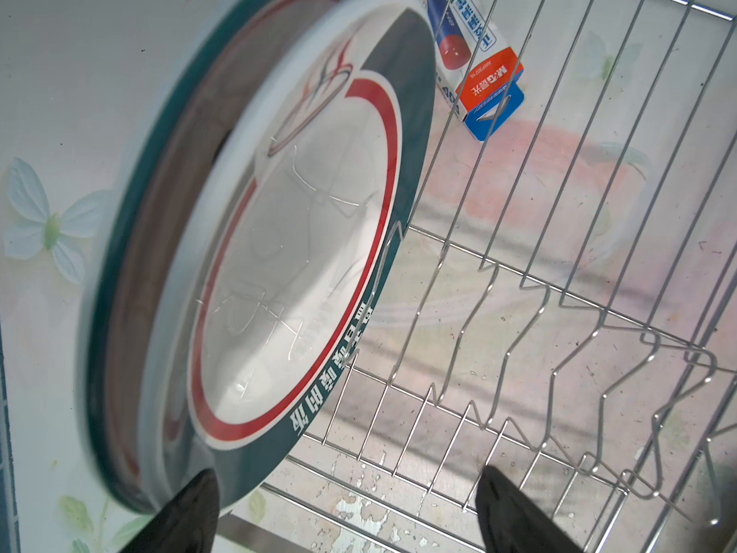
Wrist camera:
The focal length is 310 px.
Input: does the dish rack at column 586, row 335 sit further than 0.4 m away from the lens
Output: no
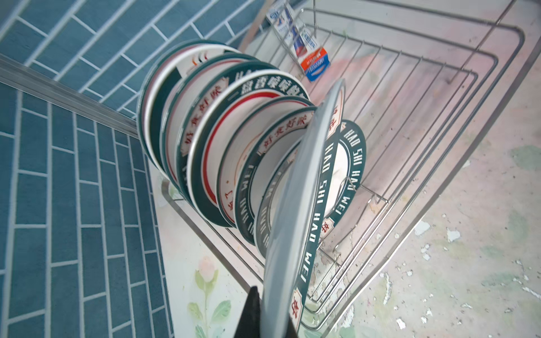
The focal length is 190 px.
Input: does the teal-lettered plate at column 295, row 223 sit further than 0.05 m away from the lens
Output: yes
